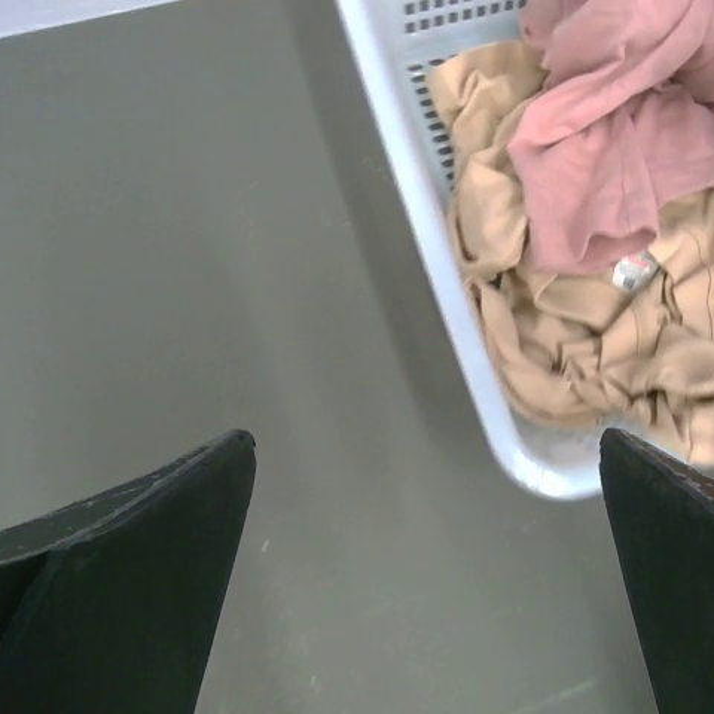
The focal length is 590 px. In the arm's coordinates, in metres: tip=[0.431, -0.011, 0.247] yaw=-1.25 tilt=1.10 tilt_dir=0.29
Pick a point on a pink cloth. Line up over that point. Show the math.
Pink cloth: pixel (624, 137)
Spot straight below the gripper: (404, 473)
Error right in the picture ≈ 0.122 m
Error up in the picture ≈ 0.189 m
Picture right, in the arm's axes = (cos(yaw), sin(yaw)) = (cos(-1.25), sin(-1.25)) = (0.315, -0.949)
Picture up, in the arm's axes = (-sin(yaw), cos(yaw)) = (0.949, 0.315)
Move = error right * picture right + error up * picture up = 0.122 * (0.315, -0.949) + 0.189 * (0.949, 0.315) = (0.218, -0.056) m
Target = tip + move = (0.431, -0.011) + (0.218, -0.056) = (0.649, -0.067) m
Distance to move = sqrt(0.218^2 + (-0.056)^2) = 0.225 m
Lined up before moving (within 0.02 m)? 0.225 >= 0.02, so no
